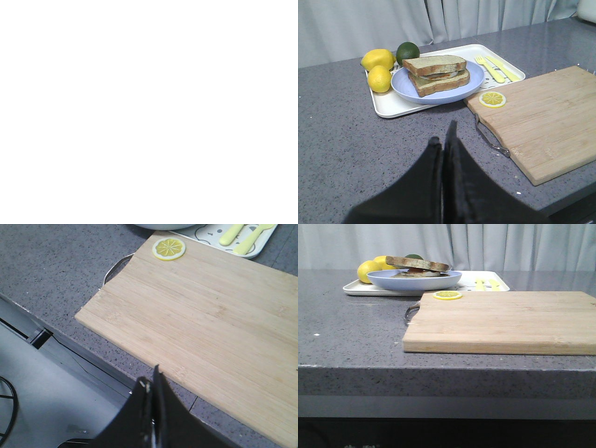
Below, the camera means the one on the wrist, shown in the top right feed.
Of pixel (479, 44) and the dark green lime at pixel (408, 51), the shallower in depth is the dark green lime at pixel (408, 51).
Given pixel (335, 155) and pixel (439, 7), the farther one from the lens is pixel (439, 7).
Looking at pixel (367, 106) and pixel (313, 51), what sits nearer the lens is pixel (367, 106).
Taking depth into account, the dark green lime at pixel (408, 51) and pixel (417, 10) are 18cm apart.
